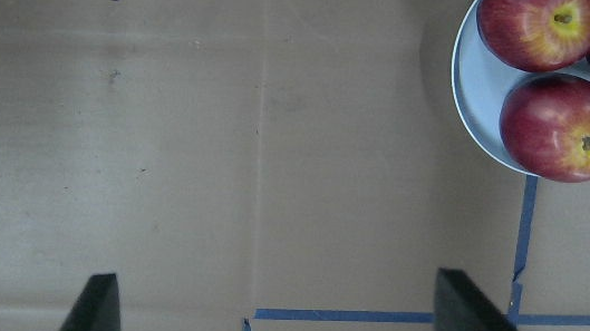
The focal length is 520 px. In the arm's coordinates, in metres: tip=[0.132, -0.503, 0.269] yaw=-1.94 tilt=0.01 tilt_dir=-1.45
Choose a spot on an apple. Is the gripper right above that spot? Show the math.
Apple: at (534, 12)
Going straight down, the gripper lands at: (249, 136)
Gap right in the picture ≈ 0.190 m
Gap up in the picture ≈ 0.092 m
Picture right, in the arm's axes = (cos(yaw), sin(yaw)) = (cos(-1.94), sin(-1.94)) = (-0.361, -0.933)
Picture up, in the arm's axes = (-sin(yaw), cos(yaw)) = (0.933, -0.361)
Move = gap right · picture right + gap up · picture up = 0.190 · (-0.361, -0.933) + 0.092 · (0.933, -0.361) = (0.017, -0.210) m
Target = tip + move = (0.132, -0.503) + (0.017, -0.210) = (0.149, -0.713) m
Length of the move = √(0.017² + (-0.210)²) = 0.211 m
Lined up (within 0.02 m)? 0.211 ≥ 0.02, so no
